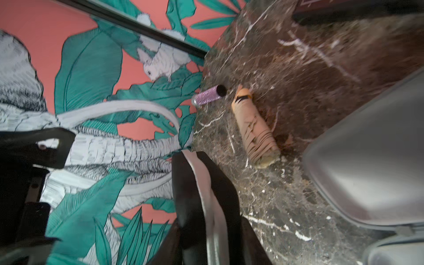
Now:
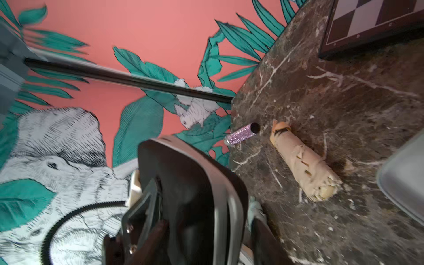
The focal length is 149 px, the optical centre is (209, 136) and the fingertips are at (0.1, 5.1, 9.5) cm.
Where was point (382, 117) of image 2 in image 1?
[327, 98]
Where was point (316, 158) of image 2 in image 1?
[265, 129]
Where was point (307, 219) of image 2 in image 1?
[248, 182]
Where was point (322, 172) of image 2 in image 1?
[266, 143]
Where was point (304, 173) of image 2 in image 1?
[251, 143]
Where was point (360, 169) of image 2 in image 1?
[296, 144]
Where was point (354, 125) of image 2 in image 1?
[303, 102]
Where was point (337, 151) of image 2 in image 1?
[284, 125]
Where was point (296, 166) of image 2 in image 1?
[246, 135]
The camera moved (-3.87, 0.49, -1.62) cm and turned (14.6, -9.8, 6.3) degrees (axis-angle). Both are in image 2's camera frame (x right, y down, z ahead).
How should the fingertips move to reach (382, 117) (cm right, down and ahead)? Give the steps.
Match in image 1: (327, 98)
Lens distortion: small
Corrected for the turn = (327, 98) rotated by (-14.6, 9.8, -6.3) degrees = (364, 118)
Disparity in x = 364 - 382 = -18 px
Pixels from centre = 364 - 209 = 155 px
Depth = (focal length * move right - pixels from centre * move ahead) / disparity = (149 * (-3.87) - 155 * (-1.62)) / (-18) = (-576.63 - (-251.1)) / (-18) = -325.53 / (-18) = 18.1 cm
Right of the camera = (x - centre x) * depth / focal length = (382 - 209) * 18.1 / 149 = 21.0 cm
Down from the camera = (y - centre y) * depth / focal length = (117 - 136) * 18.1 / 149 = -2.3 cm
Offset = (right, down, depth) - fingertips = (21.0, -2.3, 18.1) - (0.1, 5.1, 9.5) = (20.9, -7.4, 8.6) cm
Between the fingers? no
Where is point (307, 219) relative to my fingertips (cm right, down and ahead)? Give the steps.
Match in image 1: (248, 182)
Lens distortion: small, but non-square pixels can throw off triangulation
Estimated depth ≈ 27.0 cm
Right of the camera ≈ 17.8 cm
Down from the camera ≈ 14.2 cm
Offset = (right, down, depth) - fingertips = (17.8, 14.2, 27.0) - (0.1, 5.1, 9.5) = (17.7, 9.1, 17.5) cm
Between the fingers? no
